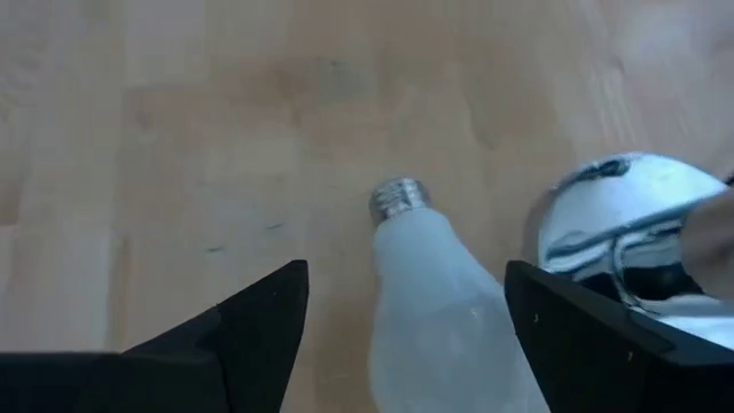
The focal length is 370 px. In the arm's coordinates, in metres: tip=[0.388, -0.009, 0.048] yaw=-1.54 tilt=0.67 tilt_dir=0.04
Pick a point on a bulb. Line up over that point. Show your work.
Bulb: at (440, 299)
Spot straight below the gripper: (402, 278)
Error right in the picture ≈ 0.012 m
Error up in the picture ≈ -0.007 m
Picture right, in the arm's axes = (cos(yaw), sin(yaw)) = (cos(-1.54), sin(-1.54)) = (0.031, -1.000)
Picture up, in the arm's axes = (-sin(yaw), cos(yaw)) = (1.000, 0.031)
Move = error right × picture right + error up × picture up = 0.012 × (0.031, -1.000) + (-0.007) × (1.000, 0.031) = (-0.007, -0.012) m
Target = tip + move = (0.388, -0.009) + (-0.007, -0.012) = (0.381, -0.021) m
Length of the move = √((-0.007)² + (-0.012)²) = 0.014 m
Lined up before moving (within 0.02 m)? 0.014 < 0.02, so yes
